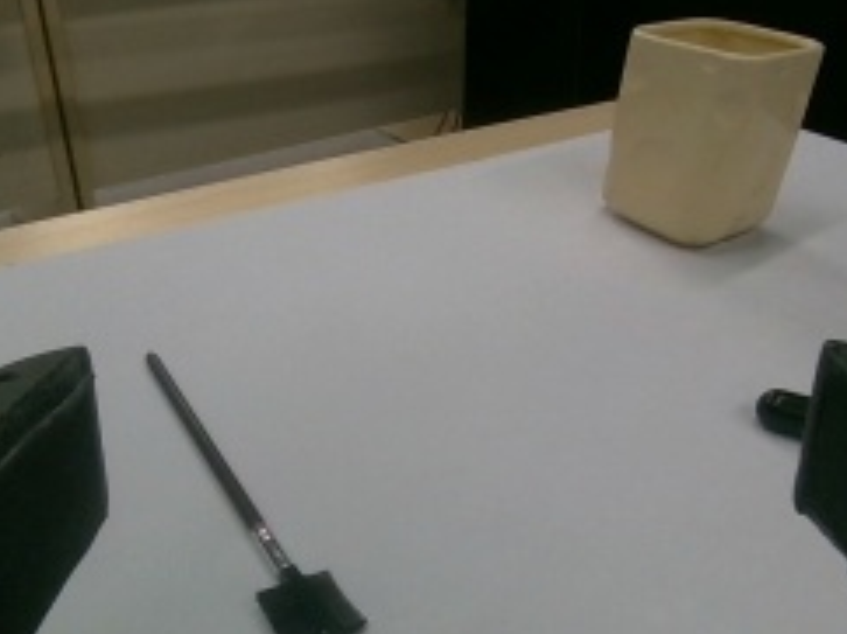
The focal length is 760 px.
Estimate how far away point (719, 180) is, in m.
0.41
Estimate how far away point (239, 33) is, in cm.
154.3
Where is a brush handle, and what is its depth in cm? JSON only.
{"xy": [229, 478], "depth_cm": 26.9}
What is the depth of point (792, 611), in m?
0.23
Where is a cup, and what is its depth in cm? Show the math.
Pixel: (715, 71)
Opposite edges: (617, 112), (788, 150)
Apparent size = sqrt((788 - 617)**2 + (150 - 112)**2) = 175 px
Physical size ~ 9.4 cm
Depth = focal length * physical size / apparent size = 760 * 9.4 / 175 = 40.8 cm
